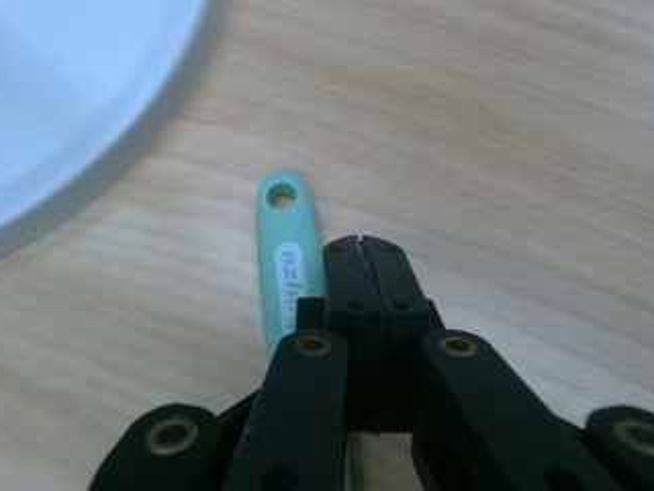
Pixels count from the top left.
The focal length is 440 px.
What's the z-distance of the spot at pixel (7, 97) from the camera? Answer: 0.13 metres
When you look at this picture and think about how far things are from the camera, which would you say is nearer, the spot at pixel (336, 121) or the spot at pixel (446, 469)? Answer: the spot at pixel (446, 469)
What is the distance between the camera and the spot at pixel (350, 246)? Answer: 0.10 metres
